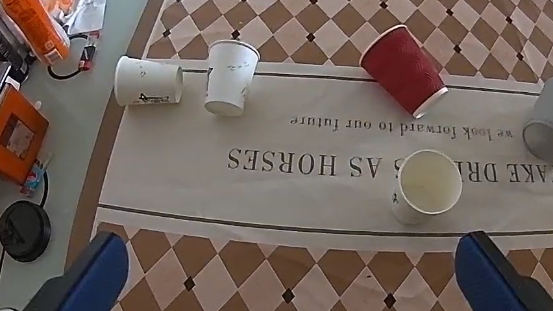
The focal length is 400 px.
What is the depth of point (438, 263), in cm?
45.2
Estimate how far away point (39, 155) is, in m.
0.545
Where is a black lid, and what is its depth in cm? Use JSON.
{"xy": [25, 231], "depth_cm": 46.0}
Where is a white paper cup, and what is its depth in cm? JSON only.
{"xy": [426, 186], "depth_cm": 46.6}
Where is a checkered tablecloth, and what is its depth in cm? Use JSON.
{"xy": [287, 295], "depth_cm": 44.4}
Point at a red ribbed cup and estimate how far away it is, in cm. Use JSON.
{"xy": [404, 71], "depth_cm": 51.5}
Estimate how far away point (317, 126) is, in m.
0.555
